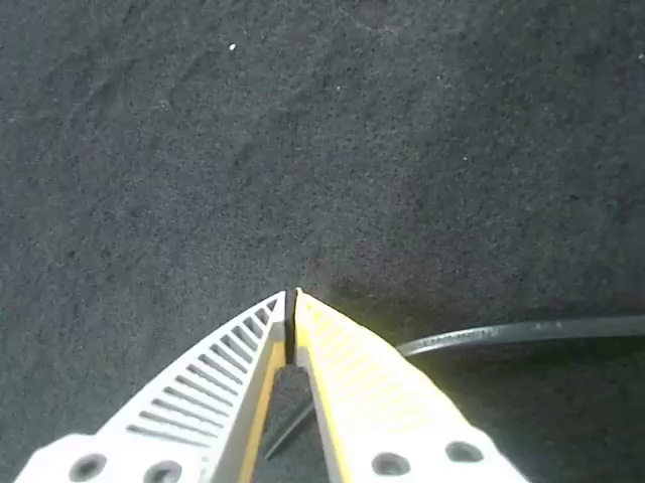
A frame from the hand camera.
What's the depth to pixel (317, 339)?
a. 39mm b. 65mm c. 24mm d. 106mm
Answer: d. 106mm
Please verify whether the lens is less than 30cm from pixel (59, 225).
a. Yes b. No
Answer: a. Yes
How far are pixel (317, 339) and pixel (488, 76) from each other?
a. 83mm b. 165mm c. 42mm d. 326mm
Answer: a. 83mm
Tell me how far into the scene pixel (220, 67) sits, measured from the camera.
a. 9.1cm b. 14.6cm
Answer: b. 14.6cm
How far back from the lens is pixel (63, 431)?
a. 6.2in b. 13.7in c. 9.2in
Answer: a. 6.2in
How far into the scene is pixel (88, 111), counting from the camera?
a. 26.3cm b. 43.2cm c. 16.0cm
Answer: c. 16.0cm
